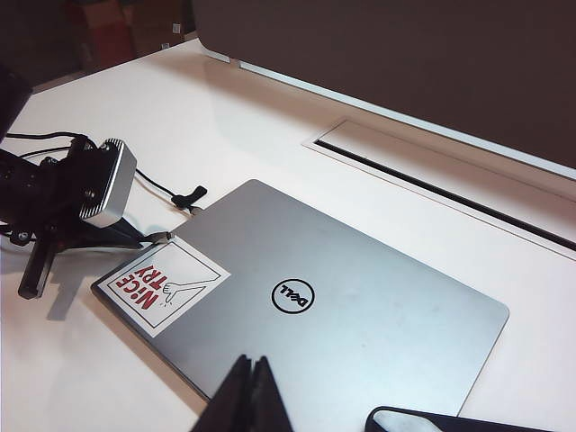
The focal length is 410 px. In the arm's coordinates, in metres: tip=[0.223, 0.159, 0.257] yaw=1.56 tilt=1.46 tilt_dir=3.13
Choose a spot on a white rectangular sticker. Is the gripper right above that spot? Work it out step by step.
White rectangular sticker: pixel (164, 284)
Going straight down, the gripper lands: below the image
Gap right in the image ≈ -0.115 m
Gap up in the image ≈ 0.215 m
Image right, in the arm's axes = (cos(yaw), sin(yaw)) = (cos(1.56), sin(1.56)) = (0.011, 1.000)
Image up, in the arm's axes = (-sin(yaw), cos(yaw)) = (-1.000, 0.011)
Move = gap right × image right + gap up × image up = -0.115 × (0.011, 1.000) + 0.215 × (-1.000, 0.011) = (-0.216, -0.113) m
New position = tip + move = (0.223, 0.159) + (-0.216, -0.113) = (0.007, 0.046) m
Distance to move = √((-0.216)² + (-0.113)²) = 0.244 m
Lined up (within 0.02 m)? 0.244 ≥ 0.02, so no
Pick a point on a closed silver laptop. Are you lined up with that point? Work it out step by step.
Closed silver laptop: pixel (306, 306)
Going straight down, the gripper lands: below the image
Gap right in the image ≈ 0.021 m
Gap up in the image ≈ 0.192 m
Image right, in the arm's axes = (cos(yaw), sin(yaw)) = (cos(1.56), sin(1.56)) = (0.011, 1.000)
Image up, in the arm's axes = (-sin(yaw), cos(yaw)) = (-1.000, 0.011)
Move = gap right × image right + gap up × image up = 0.021 × (0.011, 1.000) + 0.192 × (-1.000, 0.011) = (-0.192, 0.023) m
New position = tip + move = (0.223, 0.159) + (-0.192, 0.023) = (0.031, 0.182) m
Distance to move = √((-0.192)² + 0.023²) = 0.193 m
Lined up (within 0.02 m)? 0.193 ≥ 0.02, so no
